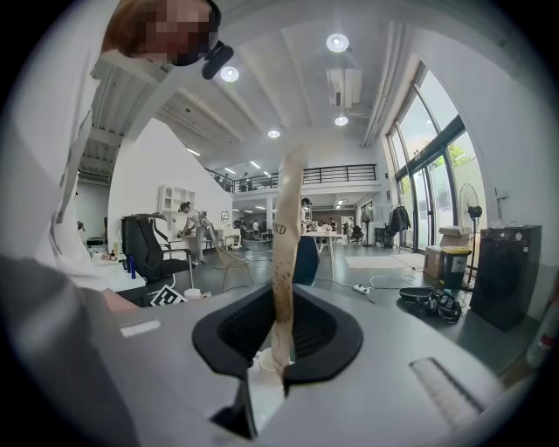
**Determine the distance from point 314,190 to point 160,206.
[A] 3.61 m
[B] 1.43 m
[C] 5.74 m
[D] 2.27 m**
C

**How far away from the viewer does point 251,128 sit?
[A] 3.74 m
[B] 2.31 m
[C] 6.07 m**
C

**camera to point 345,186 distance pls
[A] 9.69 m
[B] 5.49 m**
B

